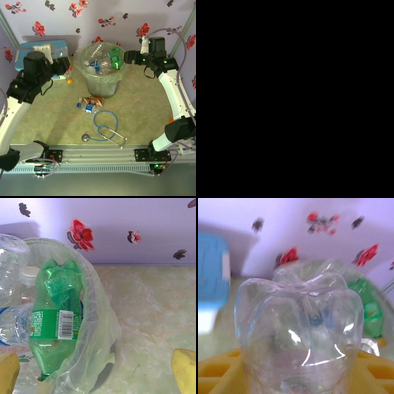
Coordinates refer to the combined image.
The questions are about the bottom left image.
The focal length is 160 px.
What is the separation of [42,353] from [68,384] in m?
0.047

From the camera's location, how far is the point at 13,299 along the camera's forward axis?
0.898ft

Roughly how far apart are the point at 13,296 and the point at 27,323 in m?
0.084

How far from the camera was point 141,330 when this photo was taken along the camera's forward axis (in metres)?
0.419

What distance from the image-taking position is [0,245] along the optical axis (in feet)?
0.703

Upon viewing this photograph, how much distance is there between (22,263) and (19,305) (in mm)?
68

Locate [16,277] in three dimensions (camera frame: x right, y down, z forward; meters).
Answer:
(-0.133, -0.031, 0.255)

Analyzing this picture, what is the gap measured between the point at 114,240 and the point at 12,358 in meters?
0.446

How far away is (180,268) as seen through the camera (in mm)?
476

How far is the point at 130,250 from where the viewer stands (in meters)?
0.499

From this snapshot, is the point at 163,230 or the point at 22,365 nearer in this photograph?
the point at 22,365

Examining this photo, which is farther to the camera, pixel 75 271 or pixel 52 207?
pixel 52 207

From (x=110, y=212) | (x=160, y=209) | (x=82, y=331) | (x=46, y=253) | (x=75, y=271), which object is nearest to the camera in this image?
(x=82, y=331)

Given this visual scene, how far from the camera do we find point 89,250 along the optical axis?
20.97 inches

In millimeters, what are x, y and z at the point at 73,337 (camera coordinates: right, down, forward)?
(-28, 47, 177)

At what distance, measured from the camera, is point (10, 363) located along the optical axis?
3.31 inches

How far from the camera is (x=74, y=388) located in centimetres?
14.3

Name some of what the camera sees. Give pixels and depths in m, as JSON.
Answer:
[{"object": "green bottle", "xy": [56, 320], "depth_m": 0.172}]
